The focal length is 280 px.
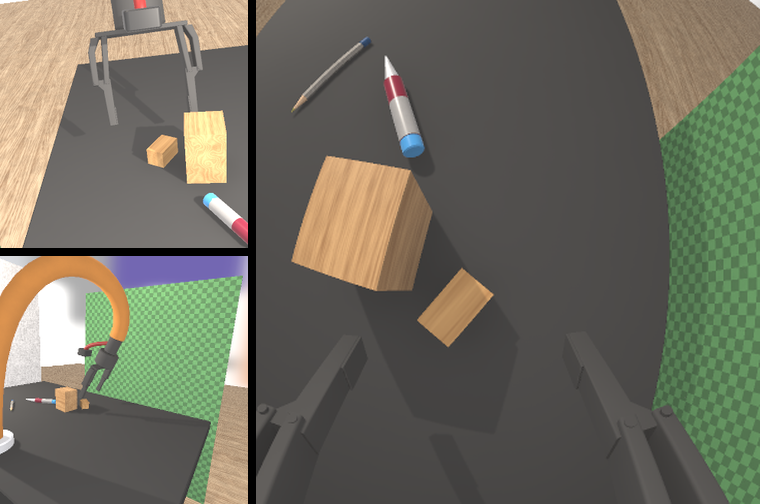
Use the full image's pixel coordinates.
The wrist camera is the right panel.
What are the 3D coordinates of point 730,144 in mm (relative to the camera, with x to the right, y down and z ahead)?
(485, -214, 426)

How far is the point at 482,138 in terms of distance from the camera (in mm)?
198

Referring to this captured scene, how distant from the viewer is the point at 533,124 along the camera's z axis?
0.205 meters

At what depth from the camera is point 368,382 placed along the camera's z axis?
0.165 meters

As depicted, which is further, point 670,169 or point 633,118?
point 670,169

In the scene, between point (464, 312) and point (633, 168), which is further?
point (633, 168)

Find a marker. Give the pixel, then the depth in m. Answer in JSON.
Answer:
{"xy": [403, 112], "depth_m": 0.176}

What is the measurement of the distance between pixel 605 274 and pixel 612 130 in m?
0.124

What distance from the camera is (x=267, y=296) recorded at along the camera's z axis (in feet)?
0.526

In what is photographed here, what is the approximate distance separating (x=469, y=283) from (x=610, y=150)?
158 millimetres

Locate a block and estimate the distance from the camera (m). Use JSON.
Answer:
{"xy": [455, 307], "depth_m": 0.157}

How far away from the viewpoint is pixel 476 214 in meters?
0.190

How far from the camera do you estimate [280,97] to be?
181mm

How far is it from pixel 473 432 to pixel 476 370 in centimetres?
5.1

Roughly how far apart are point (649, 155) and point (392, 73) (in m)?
0.235

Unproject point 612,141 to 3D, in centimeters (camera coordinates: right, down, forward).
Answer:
(9.2, -9.2, 21.2)

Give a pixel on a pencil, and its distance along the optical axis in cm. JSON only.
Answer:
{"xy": [331, 71], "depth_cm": 18.5}

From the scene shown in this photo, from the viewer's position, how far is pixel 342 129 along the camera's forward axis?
18.6 cm

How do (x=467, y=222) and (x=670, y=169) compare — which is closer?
(x=467, y=222)

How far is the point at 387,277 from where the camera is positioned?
120 mm
